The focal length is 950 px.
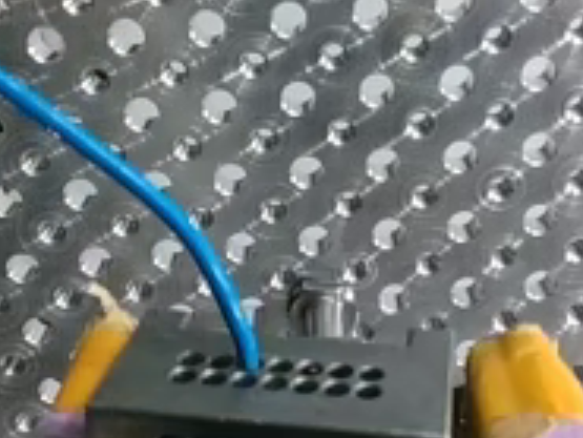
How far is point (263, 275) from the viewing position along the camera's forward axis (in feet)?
0.852

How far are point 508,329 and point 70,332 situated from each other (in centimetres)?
12.3

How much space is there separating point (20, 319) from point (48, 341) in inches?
0.40

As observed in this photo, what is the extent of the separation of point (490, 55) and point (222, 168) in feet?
0.242

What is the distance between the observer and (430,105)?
23.9 centimetres

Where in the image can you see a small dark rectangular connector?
(272, 382)

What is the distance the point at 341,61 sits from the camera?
0.772 ft

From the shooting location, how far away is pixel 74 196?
0.252 m

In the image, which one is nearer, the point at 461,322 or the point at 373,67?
the point at 373,67

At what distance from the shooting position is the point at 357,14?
23.0cm

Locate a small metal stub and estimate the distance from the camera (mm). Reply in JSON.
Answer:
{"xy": [313, 310], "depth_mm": 253}

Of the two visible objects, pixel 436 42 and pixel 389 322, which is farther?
pixel 389 322

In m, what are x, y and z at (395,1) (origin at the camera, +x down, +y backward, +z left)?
(-0.052, -0.228, -0.025)

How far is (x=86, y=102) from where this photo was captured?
24.0 centimetres

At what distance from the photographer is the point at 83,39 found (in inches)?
9.20

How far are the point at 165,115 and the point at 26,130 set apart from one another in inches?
1.42

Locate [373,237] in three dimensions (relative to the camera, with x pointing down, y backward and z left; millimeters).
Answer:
(5, -255, -22)

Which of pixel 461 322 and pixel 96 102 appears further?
pixel 461 322

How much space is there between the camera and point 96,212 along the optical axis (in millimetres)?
253
